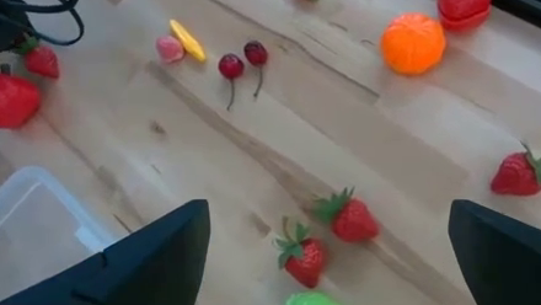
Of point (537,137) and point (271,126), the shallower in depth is point (537,137).
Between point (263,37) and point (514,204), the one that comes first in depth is point (514,204).
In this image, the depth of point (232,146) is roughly 365 millimeters.
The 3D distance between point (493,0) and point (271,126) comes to 224 millimeters.
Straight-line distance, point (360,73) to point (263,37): 107 millimeters.
